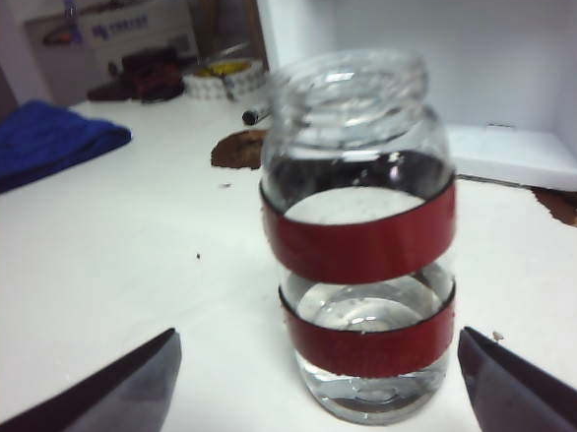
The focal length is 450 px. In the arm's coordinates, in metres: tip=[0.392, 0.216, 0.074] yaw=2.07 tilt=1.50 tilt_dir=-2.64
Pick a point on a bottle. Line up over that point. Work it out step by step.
Bottle: at (356, 233)
Spot straight below the gripper: below the image
Offset right in the image ≈ 0.021 m
Offset up in the image ≈ 0.044 m
Image right, in the arm's axes = (cos(yaw), sin(yaw)) = (cos(2.07), sin(2.07)) = (-0.479, 0.878)
Image up, in the arm's axes = (-sin(yaw), cos(yaw)) = (-0.878, -0.479)
Move = offset right × image right + offset up × image up = 0.021 × (-0.479, 0.878) + 0.044 × (-0.878, -0.479) = (-0.049, -0.003) m
Target = tip + move = (0.392, 0.216) + (-0.049, -0.003) = (0.343, 0.213) m
Length of the move = √((-0.049)² + (-0.003)²) = 0.049 m
Already lined up (within 0.02 m)? 0.049 ≥ 0.02, so no
